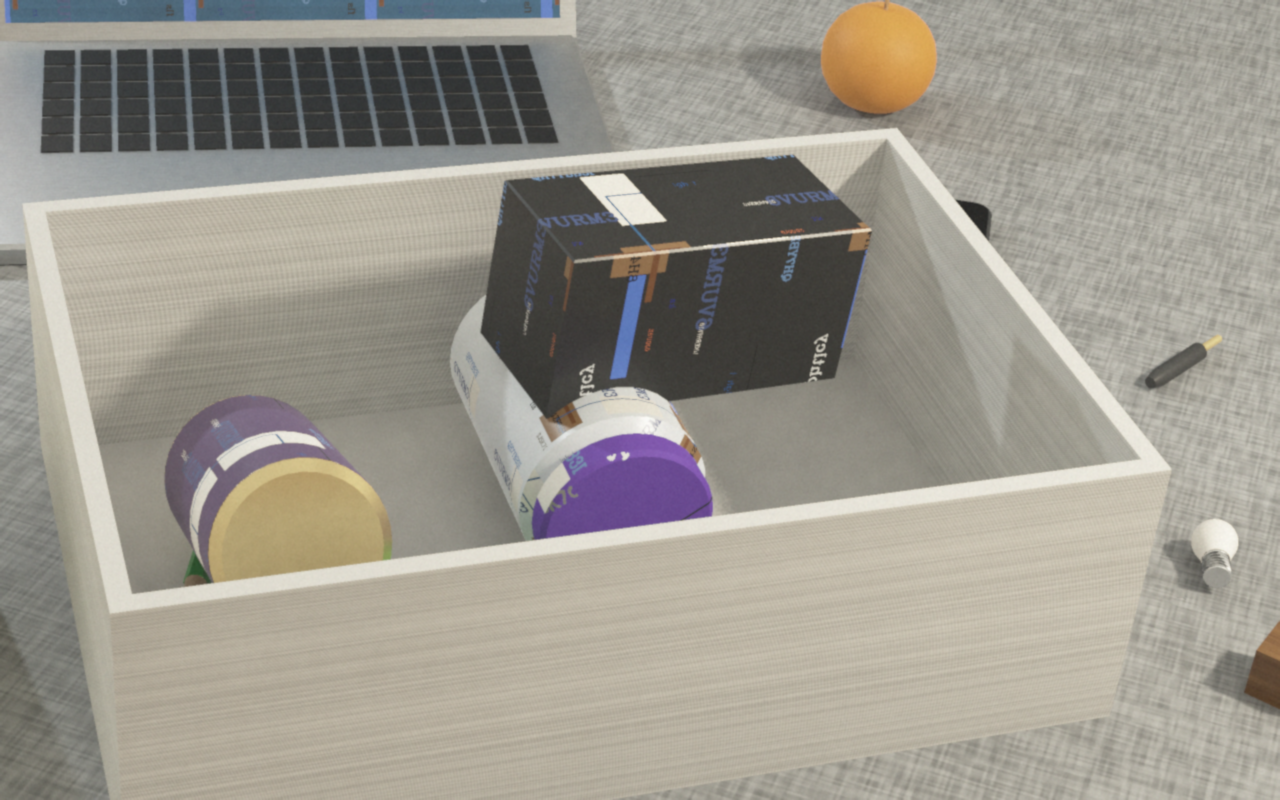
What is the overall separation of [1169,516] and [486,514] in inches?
11.75

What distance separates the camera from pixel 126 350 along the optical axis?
40.01 inches

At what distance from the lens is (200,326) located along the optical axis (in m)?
1.021

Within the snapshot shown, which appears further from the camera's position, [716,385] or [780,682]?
[716,385]

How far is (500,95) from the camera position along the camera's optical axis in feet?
4.286

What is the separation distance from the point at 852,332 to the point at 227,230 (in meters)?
0.302

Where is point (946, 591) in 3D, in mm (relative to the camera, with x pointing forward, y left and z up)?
(883, -111, -69)

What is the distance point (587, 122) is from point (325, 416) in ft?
0.964

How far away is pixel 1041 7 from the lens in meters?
1.482

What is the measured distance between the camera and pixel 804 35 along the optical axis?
4.674 ft

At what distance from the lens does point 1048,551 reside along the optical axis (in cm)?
88.7

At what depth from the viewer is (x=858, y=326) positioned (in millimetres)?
1130

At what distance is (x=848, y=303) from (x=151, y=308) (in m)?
0.288

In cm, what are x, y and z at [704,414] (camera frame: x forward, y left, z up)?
(109.3, -2.9, -0.7)

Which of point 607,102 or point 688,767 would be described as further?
point 607,102

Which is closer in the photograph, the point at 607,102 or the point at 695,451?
the point at 695,451

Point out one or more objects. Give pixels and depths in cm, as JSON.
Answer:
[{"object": "can", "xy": [269, 494], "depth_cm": 85.4}, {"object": "plug", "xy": [1180, 363], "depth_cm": 114.9}]

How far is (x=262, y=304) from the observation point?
40.31 inches
